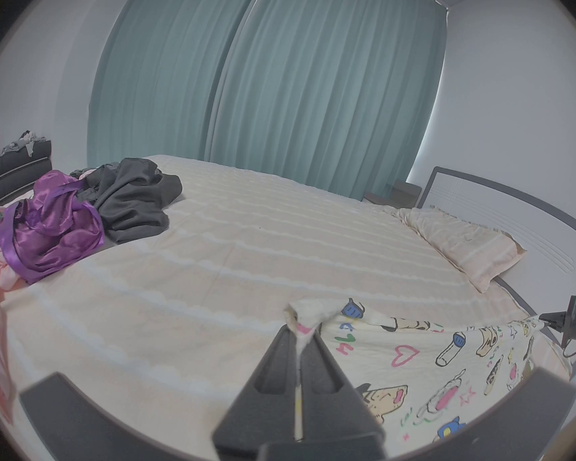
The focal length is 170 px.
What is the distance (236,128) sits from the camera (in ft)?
3.946

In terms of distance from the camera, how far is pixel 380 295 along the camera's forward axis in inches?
10.41

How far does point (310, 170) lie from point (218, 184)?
91.7 cm

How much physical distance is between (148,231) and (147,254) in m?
0.055

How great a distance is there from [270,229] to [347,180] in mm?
1224

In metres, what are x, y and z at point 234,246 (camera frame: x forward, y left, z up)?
(0.295, 0.092, -0.028)

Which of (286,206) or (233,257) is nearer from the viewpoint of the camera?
(233,257)

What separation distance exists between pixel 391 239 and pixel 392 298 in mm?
356

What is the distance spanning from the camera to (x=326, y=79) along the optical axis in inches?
41.01

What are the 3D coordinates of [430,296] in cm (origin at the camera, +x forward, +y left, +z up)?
(28.7, -30.5, -13.9)

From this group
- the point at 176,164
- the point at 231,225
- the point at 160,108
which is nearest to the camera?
the point at 231,225

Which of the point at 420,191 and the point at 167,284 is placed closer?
the point at 167,284

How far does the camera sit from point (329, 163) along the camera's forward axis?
1335 mm

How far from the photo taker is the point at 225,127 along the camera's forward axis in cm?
119.0

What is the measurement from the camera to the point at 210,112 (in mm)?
1134

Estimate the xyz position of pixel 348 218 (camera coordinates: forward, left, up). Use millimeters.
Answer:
(640, -231, 47)

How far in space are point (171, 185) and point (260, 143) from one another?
3.487ft

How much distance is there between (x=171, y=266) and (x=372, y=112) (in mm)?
1603

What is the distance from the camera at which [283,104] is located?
113.7 cm

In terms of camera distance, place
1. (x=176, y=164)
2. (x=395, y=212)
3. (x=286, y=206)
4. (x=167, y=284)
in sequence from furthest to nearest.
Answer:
1. (x=395, y=212)
2. (x=176, y=164)
3. (x=286, y=206)
4. (x=167, y=284)

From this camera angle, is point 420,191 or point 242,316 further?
point 420,191

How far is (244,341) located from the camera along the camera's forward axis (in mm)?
151

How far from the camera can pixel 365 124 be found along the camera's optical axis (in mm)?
1198
